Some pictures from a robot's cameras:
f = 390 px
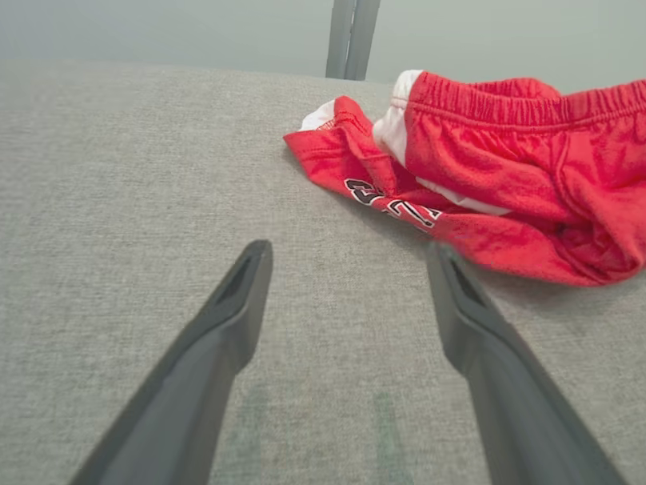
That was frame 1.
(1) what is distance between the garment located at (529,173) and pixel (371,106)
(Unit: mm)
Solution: ~179 mm
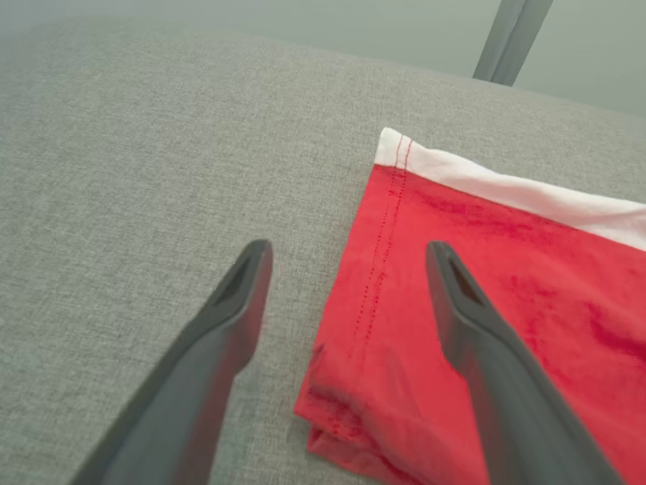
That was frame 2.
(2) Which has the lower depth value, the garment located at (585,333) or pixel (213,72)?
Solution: the garment located at (585,333)
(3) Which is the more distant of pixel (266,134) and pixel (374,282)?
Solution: pixel (266,134)
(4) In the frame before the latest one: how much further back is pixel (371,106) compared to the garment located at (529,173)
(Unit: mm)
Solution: ~150 mm
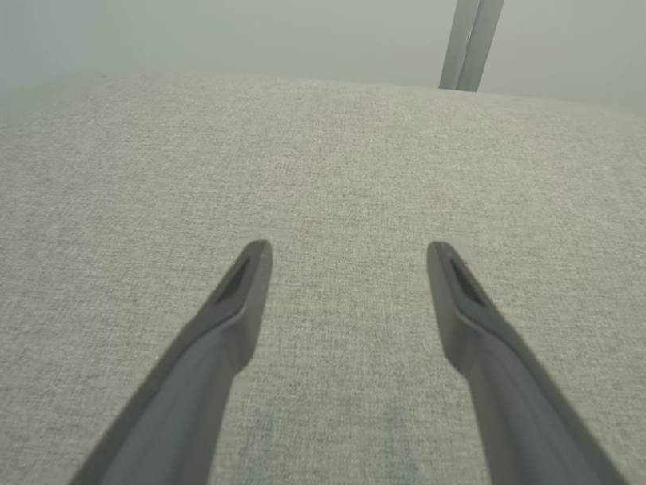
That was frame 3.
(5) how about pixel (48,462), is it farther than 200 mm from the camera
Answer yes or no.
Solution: no
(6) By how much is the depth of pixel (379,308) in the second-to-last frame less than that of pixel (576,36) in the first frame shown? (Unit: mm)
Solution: 486 mm
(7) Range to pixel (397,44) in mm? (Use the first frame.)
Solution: ~639 mm
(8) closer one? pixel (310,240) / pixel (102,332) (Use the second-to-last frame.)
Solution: pixel (102,332)
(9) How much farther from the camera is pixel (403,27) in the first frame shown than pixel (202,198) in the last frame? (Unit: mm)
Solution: 388 mm
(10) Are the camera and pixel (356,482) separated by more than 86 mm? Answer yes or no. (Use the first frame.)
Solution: yes
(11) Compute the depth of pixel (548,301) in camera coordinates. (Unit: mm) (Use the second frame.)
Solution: ~171 mm
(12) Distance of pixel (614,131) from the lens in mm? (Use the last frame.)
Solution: ~319 mm
